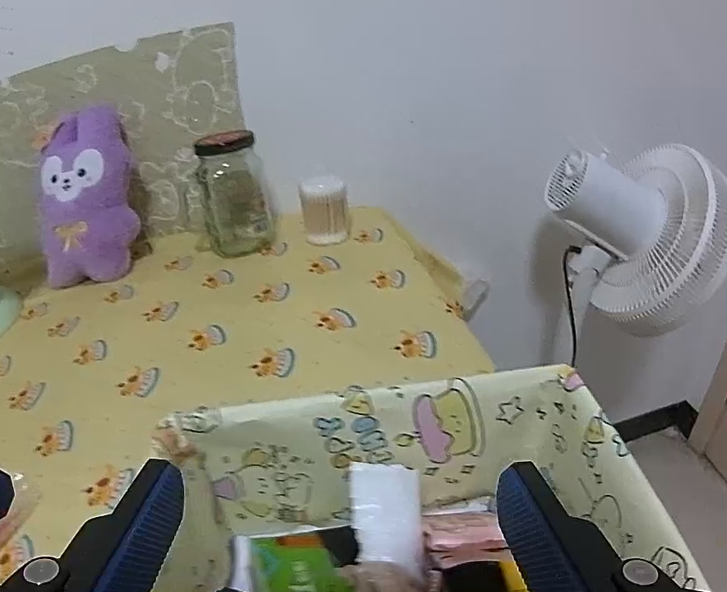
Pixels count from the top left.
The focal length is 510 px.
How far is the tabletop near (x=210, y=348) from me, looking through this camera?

426 mm

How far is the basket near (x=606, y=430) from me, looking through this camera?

188 mm

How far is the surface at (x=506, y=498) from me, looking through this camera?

107 mm

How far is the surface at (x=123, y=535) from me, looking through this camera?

76 mm

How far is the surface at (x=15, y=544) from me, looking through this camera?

241 mm

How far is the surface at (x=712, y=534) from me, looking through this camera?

900 mm

